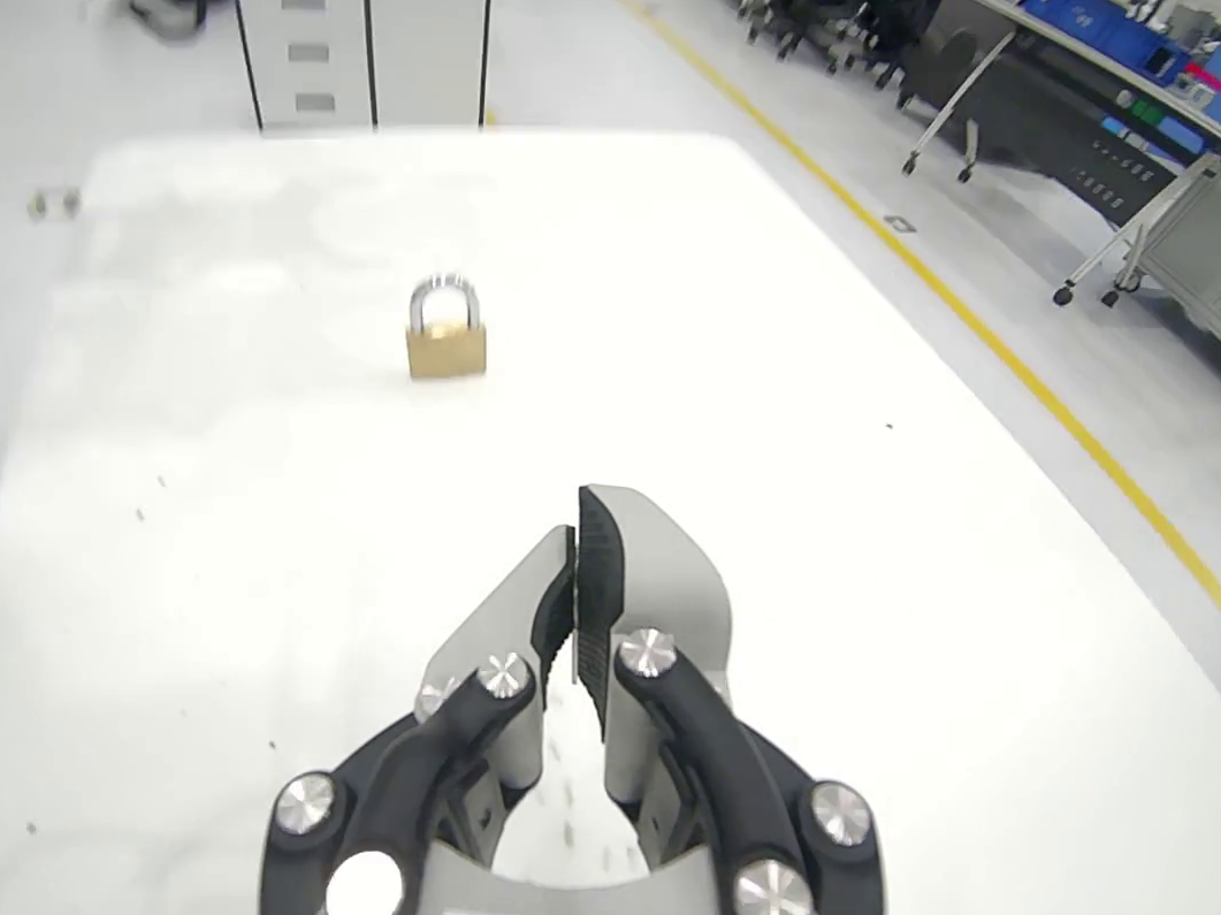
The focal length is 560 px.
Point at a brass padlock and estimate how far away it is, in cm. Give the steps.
Location: (442, 350)
Edge pixels: (410, 326), (483, 326)
Size in pixels = 483 - 410 = 73 px
Actual size ≈ 4.1 cm
Depth = focal length * actual size / size in pixels = 560 * 4.1 / 73 = 31.5 cm
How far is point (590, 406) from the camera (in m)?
0.332
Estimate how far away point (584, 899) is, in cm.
5.9
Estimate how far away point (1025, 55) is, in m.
2.267
